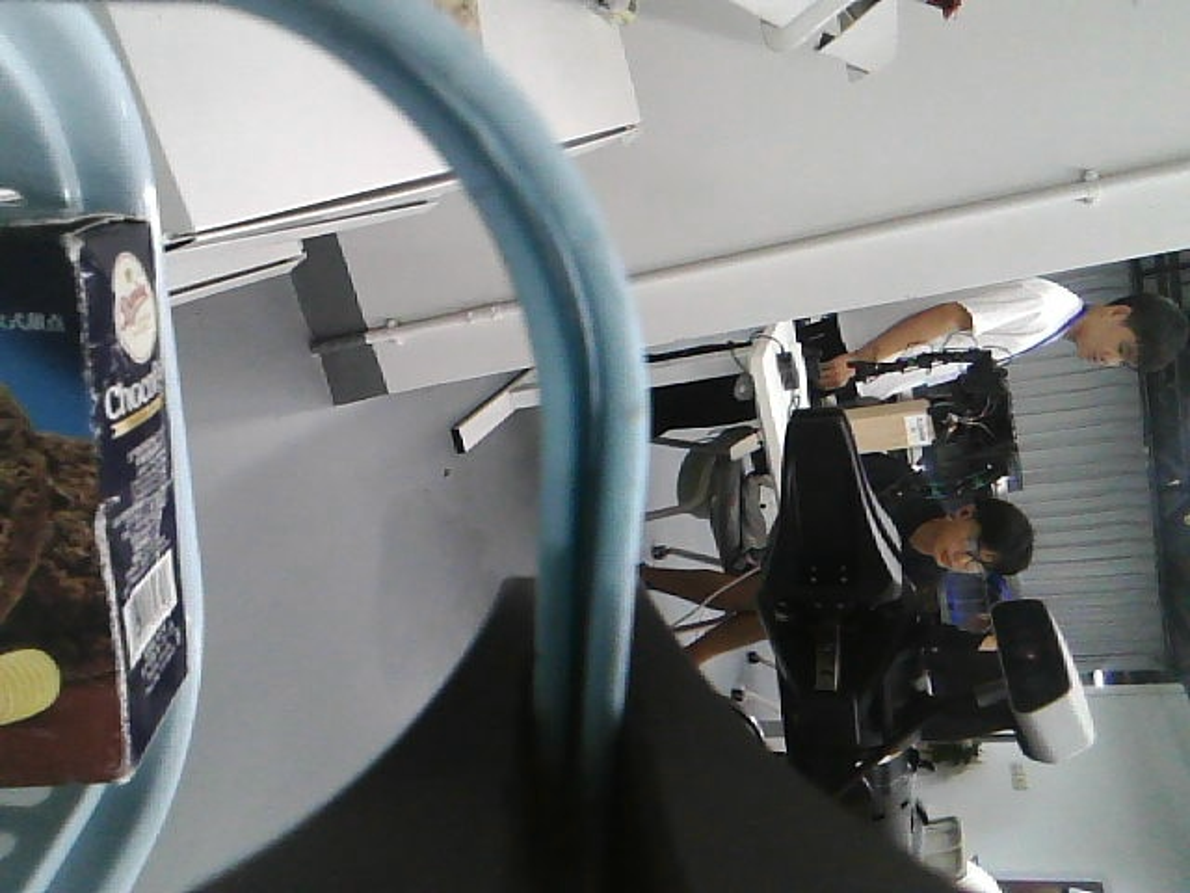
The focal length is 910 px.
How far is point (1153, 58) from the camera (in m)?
1.138
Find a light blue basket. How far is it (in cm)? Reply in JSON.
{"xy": [84, 838], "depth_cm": 22.3}
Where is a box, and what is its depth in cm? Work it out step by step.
Location: (93, 627)
Edges: (92, 218), (92, 780)
Apparent span = 780 - 218 = 562 px
Real span ≈ 13.1 cm
Depth = focal length · real span / apparent span = 910 · 13.1 / 562 = 21.2 cm
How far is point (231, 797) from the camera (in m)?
1.340
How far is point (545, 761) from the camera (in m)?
0.086
